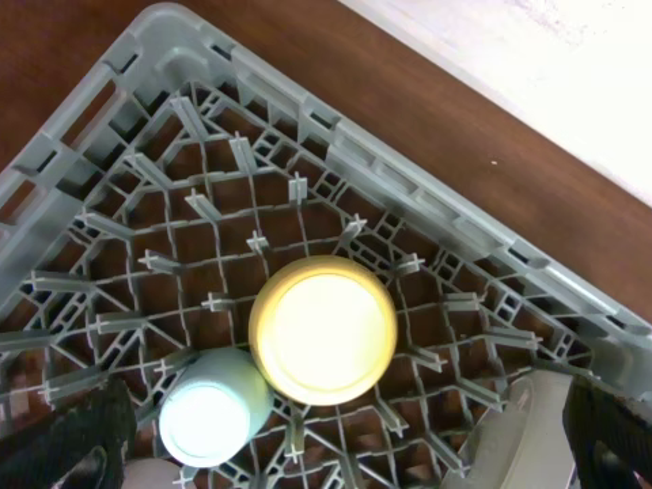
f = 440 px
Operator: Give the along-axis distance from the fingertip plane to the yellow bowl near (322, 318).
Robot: 0.187 m.
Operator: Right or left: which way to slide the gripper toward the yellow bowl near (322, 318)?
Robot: Left.
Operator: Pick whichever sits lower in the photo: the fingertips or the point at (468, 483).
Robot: The point at (468, 483).
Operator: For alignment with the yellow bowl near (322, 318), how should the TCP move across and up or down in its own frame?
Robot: 0.021 m to the left / 0.112 m down.
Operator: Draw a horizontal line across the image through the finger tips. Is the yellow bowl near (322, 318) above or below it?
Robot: Above.
